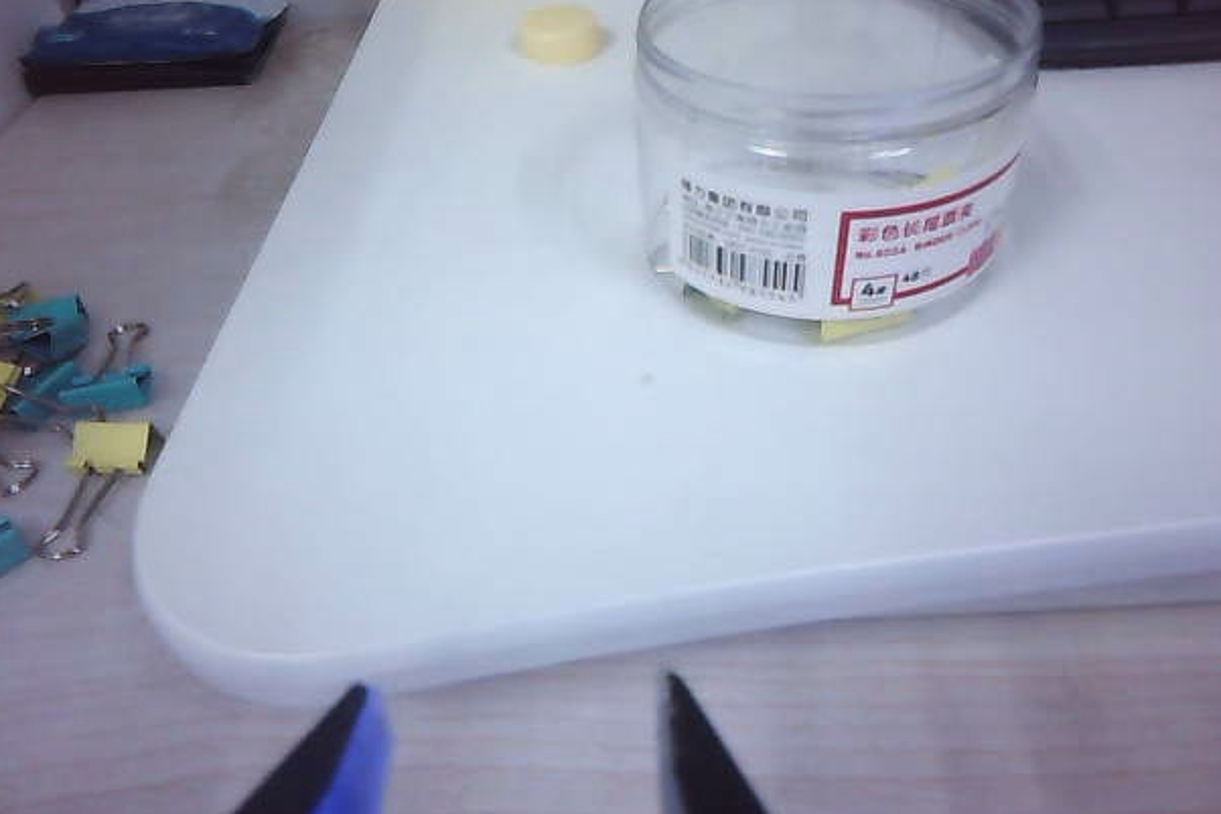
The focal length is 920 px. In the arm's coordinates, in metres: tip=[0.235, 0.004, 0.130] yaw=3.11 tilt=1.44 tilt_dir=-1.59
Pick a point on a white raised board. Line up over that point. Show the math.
White raised board: pixel (451, 437)
Spot straight below the gripper: below the image
Error right in the image ≈ -0.034 m
Error up in the image ≈ 0.110 m
Image right, in the arm's axes = (cos(yaw), sin(yaw)) = (cos(3.11), sin(3.11)) = (-1.000, 0.032)
Image up, in the arm's axes = (-sin(yaw), cos(yaw)) = (-0.032, -1.000)
Move = error right × image right + error up × image up = -0.034 × (-1.000, 0.032) + 0.110 × (-0.032, -1.000) = (0.030, -0.111) m
Target = tip + move = (0.235, 0.004) + (0.030, -0.111) = (0.265, -0.107) m
Length of the move = √(0.030² + (-0.111)²) = 0.115 m
Lined up already (within 0.02 m)? 0.115 ≥ 0.02, so no
